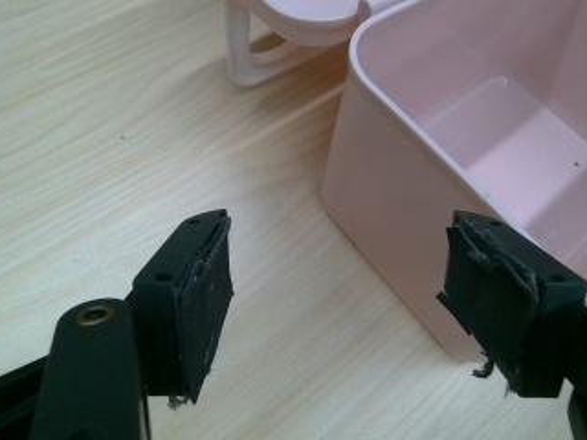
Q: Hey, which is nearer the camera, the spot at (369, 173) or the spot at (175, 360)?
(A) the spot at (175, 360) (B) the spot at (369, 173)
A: A
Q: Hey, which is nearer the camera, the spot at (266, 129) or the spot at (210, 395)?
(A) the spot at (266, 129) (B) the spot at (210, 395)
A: B
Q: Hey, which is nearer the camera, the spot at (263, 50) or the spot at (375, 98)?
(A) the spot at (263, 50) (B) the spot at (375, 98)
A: B
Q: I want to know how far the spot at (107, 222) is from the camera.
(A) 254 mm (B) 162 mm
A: A
